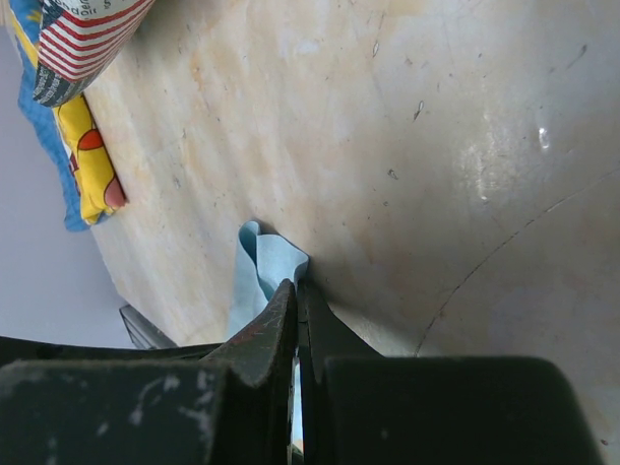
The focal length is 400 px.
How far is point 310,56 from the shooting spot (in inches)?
4.20

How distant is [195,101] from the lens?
0.565 feet

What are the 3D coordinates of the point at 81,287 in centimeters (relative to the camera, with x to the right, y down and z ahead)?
(-40.3, 9.8, 69.8)

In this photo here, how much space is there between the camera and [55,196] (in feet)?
2.182

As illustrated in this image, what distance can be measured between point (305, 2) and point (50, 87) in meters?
0.116

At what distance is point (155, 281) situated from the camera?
38.8cm

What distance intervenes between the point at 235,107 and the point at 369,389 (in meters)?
0.133

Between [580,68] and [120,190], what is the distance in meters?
0.355

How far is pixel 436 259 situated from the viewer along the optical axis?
97 millimetres

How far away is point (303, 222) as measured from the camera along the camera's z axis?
0.457 feet

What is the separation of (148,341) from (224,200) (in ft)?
1.527

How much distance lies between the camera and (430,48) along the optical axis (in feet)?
0.259

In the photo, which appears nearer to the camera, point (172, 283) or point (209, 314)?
point (209, 314)

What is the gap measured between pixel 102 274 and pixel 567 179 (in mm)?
776

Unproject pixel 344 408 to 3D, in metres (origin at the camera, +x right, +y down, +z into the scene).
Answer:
(0.003, 0.015, 0.033)

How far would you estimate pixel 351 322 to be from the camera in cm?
13.8

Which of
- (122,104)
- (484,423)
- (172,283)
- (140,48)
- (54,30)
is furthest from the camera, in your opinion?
(172,283)

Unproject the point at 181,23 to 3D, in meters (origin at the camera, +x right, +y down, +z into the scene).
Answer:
(-0.051, -0.083, 0.157)

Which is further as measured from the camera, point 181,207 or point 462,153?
point 181,207

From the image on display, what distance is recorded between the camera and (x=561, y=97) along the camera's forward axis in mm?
64

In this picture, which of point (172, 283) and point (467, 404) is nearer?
point (467, 404)

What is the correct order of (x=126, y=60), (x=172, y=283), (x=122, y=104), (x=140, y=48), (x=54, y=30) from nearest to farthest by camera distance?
1. (x=54, y=30)
2. (x=140, y=48)
3. (x=126, y=60)
4. (x=122, y=104)
5. (x=172, y=283)
